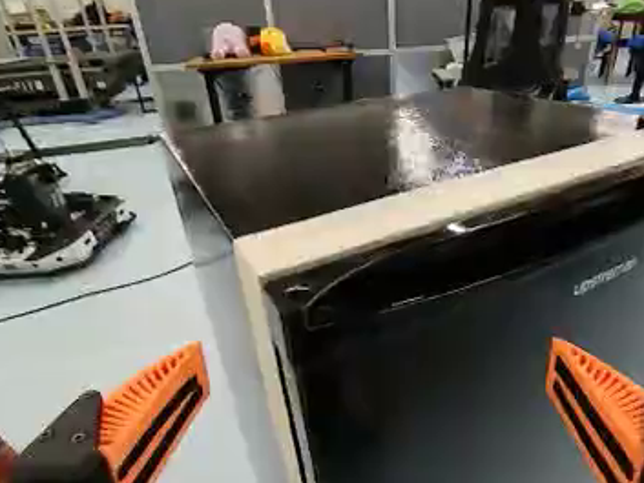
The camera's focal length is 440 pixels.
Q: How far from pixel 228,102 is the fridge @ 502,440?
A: 3.15 m
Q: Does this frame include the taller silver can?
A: nope
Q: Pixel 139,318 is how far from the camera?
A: 1.61 m
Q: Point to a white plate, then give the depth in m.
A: I'd need a view that shows the white plate, and this one doesn't.
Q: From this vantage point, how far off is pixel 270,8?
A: 2.85 m
